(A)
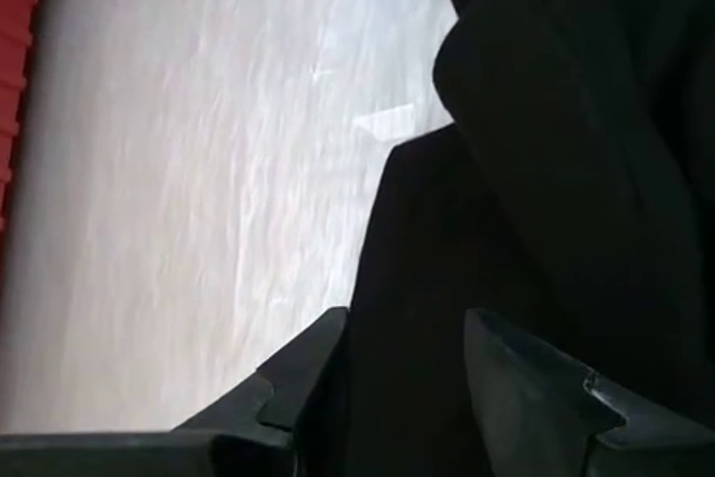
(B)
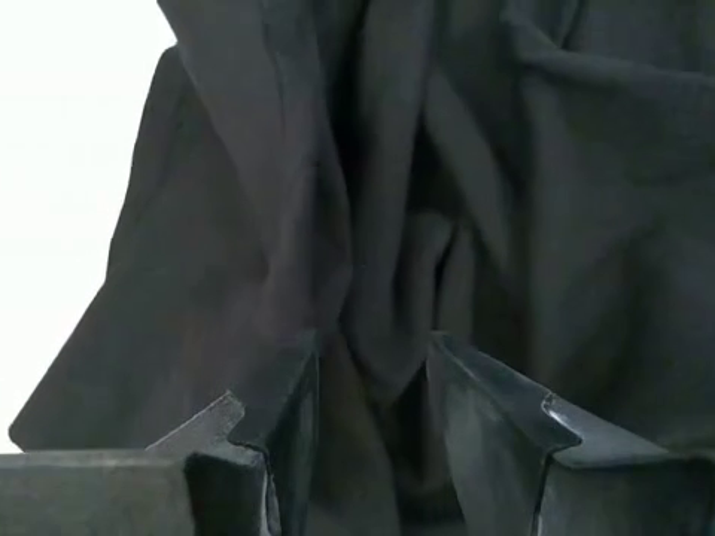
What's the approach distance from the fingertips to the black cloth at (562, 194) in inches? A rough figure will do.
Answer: about 2 inches
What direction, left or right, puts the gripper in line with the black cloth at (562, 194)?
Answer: right
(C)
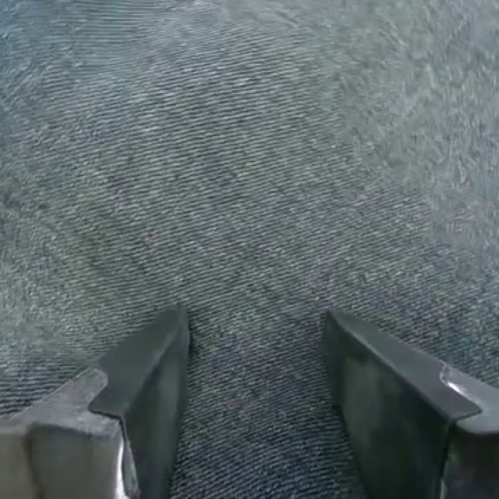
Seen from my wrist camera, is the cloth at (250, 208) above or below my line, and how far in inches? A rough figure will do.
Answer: up by 1 inch
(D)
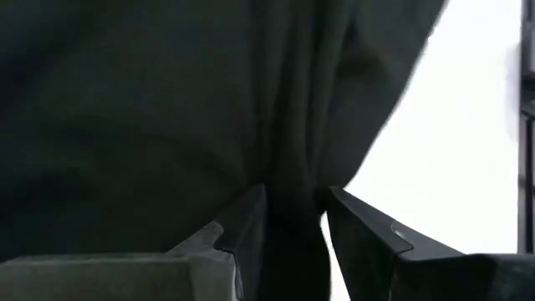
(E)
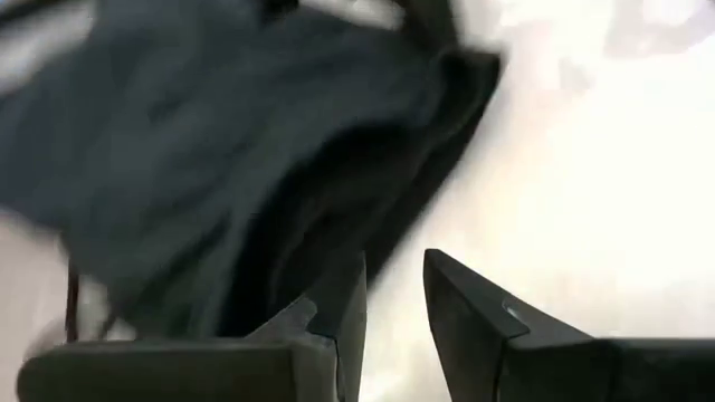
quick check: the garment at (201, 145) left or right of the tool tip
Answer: left
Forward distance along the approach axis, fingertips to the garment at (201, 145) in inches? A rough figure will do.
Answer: about 6 inches
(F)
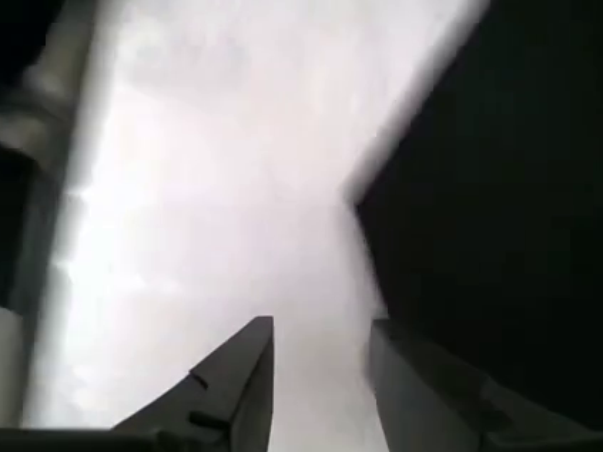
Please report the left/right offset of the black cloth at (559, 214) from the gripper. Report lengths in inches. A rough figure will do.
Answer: right by 3 inches
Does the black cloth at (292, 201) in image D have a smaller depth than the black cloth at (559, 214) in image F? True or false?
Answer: true
